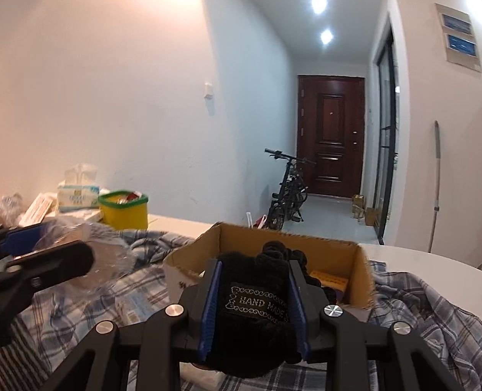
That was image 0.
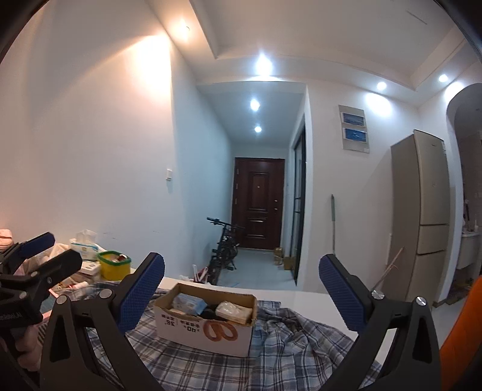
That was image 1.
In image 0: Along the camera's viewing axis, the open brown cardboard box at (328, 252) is 11.3 in out.
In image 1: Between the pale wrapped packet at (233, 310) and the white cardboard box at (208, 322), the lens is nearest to the white cardboard box.
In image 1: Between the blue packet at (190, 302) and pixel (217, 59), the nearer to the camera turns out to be the blue packet at (190, 302).
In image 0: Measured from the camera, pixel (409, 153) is 46.2 in away.
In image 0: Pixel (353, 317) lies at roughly 2.7 in from the camera.
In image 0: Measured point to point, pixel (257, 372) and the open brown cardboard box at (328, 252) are 9.0 in apart.
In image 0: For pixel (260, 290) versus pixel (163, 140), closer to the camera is pixel (260, 290).
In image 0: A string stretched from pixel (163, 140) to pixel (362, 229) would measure 95.1 in.
